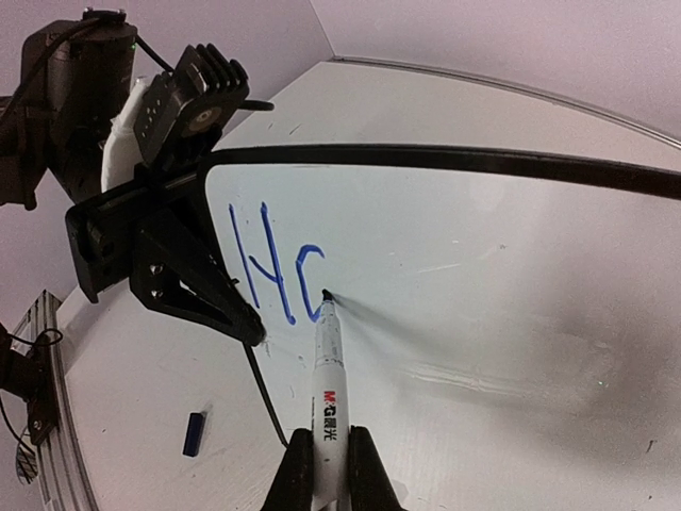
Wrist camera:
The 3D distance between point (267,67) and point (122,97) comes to 529mm.
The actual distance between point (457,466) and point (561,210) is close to 124mm.
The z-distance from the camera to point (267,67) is 638mm.
